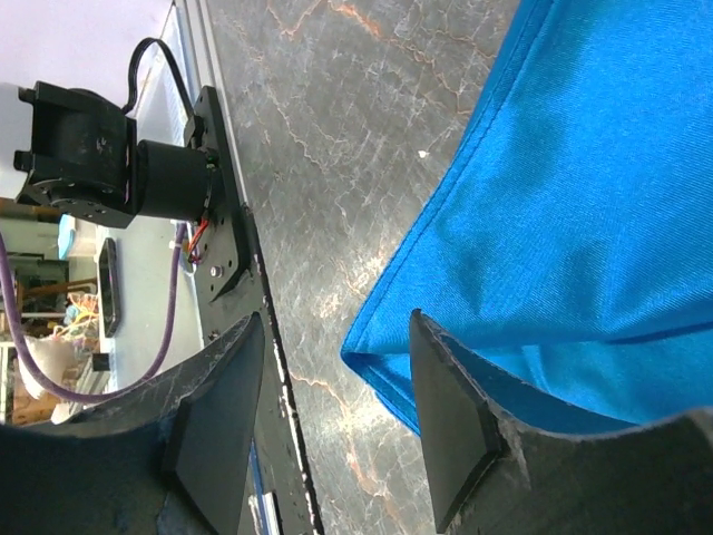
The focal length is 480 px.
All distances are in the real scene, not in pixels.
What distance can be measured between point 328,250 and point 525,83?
14.8 centimetres

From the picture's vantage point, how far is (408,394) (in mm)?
212

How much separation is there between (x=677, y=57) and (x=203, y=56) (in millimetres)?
448

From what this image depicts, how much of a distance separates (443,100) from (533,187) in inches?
2.88

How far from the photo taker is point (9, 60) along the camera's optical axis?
58.1cm

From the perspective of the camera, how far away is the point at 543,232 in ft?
0.535

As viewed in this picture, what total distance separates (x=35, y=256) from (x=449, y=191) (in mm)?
6102

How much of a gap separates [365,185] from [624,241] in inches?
5.58

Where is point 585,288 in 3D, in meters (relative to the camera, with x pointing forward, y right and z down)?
(0.152, 0.071, 0.006)

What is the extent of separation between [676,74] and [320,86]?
20.7cm

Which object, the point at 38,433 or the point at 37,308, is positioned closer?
the point at 38,433

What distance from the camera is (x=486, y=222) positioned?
176mm

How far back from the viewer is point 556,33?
166 mm

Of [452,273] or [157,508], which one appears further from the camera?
[452,273]

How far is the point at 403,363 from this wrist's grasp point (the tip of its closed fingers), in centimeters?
7.4

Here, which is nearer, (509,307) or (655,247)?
(655,247)

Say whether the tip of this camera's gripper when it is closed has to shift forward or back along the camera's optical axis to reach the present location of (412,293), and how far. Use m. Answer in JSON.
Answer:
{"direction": "forward", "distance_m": 0.048}

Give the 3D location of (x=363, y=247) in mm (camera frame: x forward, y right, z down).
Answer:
(259, 4, -10)

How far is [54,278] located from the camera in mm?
5095

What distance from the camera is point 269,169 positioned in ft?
1.153

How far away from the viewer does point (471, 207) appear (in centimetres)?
18.1

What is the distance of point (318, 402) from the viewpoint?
28.4 cm

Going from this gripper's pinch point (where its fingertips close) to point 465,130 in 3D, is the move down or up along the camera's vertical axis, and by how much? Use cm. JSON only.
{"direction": "up", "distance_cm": 7.0}

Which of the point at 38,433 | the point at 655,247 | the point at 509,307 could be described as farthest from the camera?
the point at 509,307

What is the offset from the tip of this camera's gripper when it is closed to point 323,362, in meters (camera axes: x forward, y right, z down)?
(0.132, -0.013, 0.038)

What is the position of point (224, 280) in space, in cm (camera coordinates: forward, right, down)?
(38.2, -10.6, 1.0)

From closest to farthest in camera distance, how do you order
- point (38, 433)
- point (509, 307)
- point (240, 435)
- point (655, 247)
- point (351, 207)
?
1. point (38, 433)
2. point (240, 435)
3. point (655, 247)
4. point (509, 307)
5. point (351, 207)
